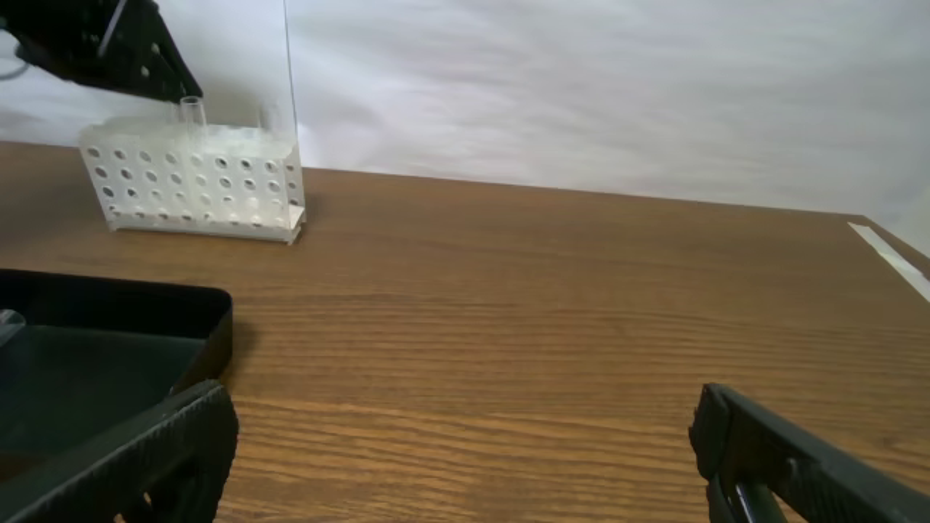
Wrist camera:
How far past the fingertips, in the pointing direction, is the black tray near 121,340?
16.1 centimeters.

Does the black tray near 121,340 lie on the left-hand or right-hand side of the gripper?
Left.

